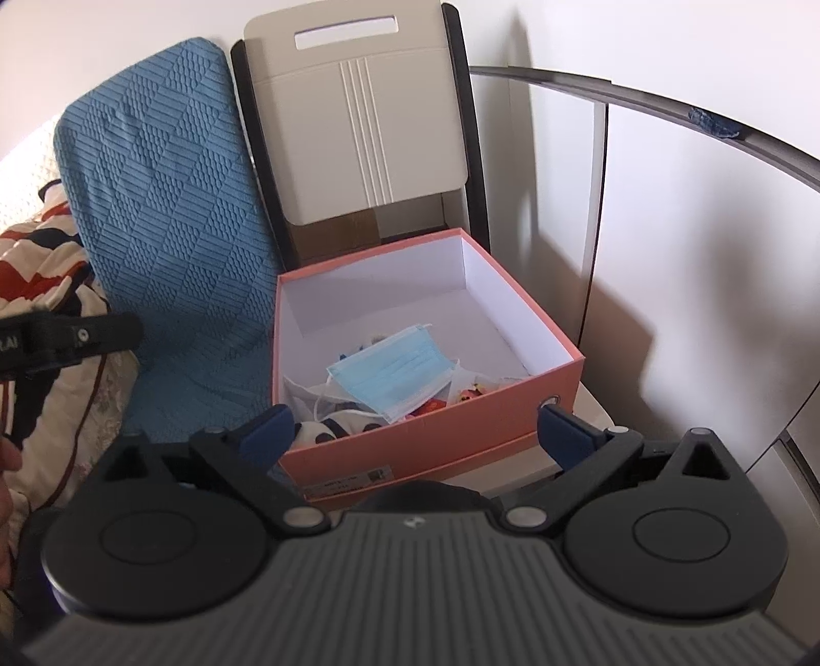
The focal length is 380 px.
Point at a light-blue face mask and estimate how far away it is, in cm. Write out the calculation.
Location: (394, 375)
Endpoints: (375, 343), (416, 408)
Span in pixels = sqrt((416 - 375)^2 + (408 - 343)^2) = 77 px
True span: about 9.2 cm
Depth = focal length * true span / span in pixels = 380 * 9.2 / 77 = 45.4 cm
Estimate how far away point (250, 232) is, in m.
0.53
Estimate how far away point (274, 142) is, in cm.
47.6
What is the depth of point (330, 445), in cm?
28.7
